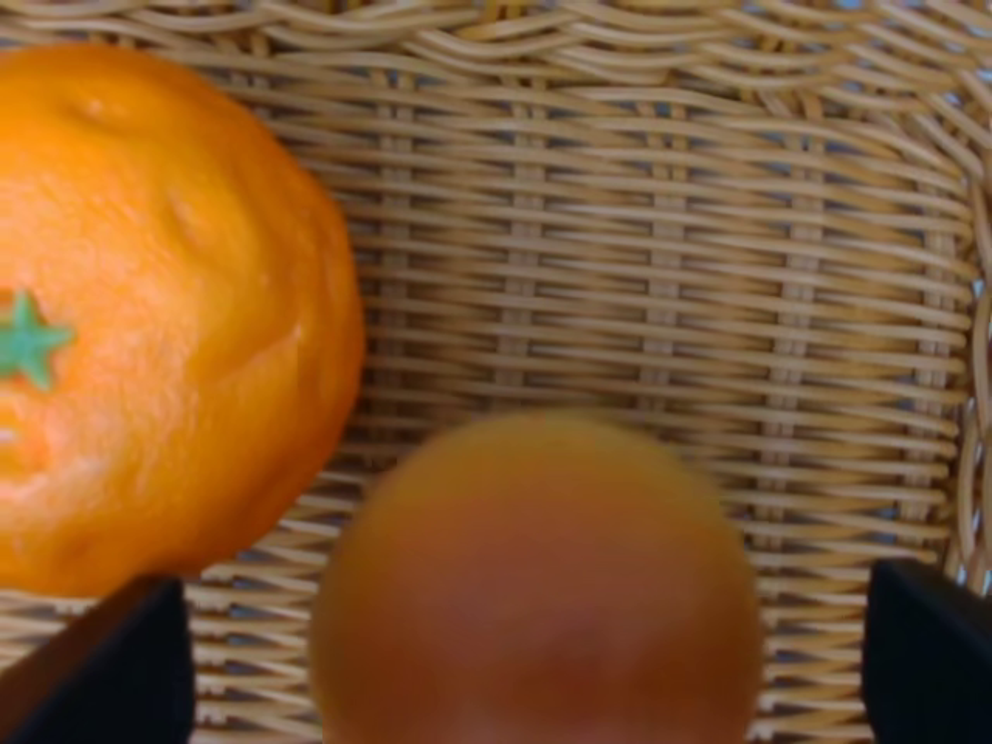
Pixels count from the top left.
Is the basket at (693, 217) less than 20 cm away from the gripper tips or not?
yes

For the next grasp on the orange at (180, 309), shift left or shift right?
left

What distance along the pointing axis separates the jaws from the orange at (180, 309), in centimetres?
1.5

